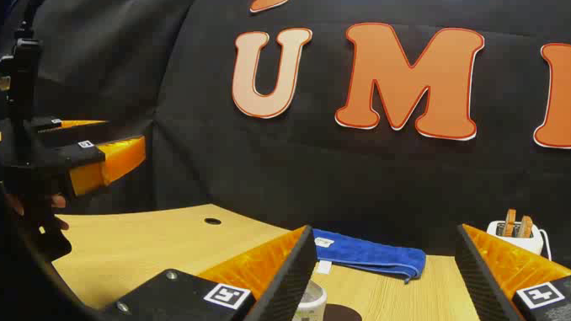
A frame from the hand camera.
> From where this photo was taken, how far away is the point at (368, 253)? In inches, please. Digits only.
21.8
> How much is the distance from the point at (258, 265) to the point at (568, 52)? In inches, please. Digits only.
27.0
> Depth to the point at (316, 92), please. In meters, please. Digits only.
0.627
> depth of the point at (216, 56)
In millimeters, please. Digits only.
824
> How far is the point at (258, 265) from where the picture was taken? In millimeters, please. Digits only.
119
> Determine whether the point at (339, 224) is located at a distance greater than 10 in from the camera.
Yes.
